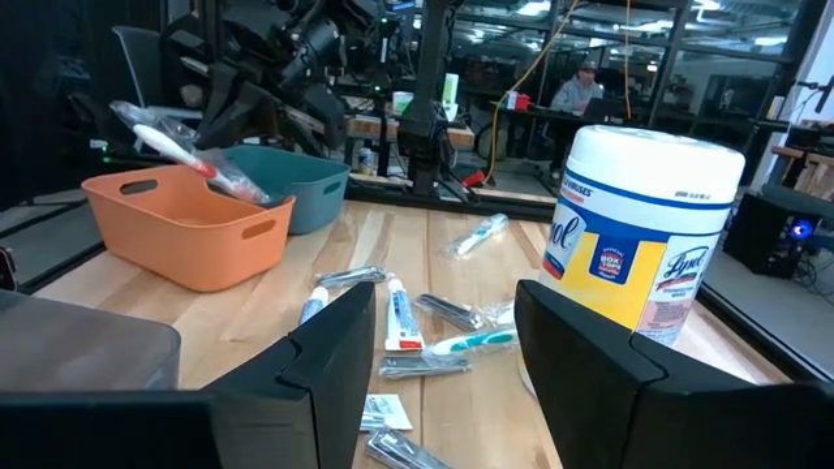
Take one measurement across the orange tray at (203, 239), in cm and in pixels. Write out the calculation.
Actual size ≈ 20.5 cm
Edge pixels: (89, 200), (282, 254)
Size in pixels = √((282 − 89)² + (254 − 200)²) = 200 px
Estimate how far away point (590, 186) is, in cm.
26.8
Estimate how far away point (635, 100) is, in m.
3.940
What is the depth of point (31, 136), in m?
2.503
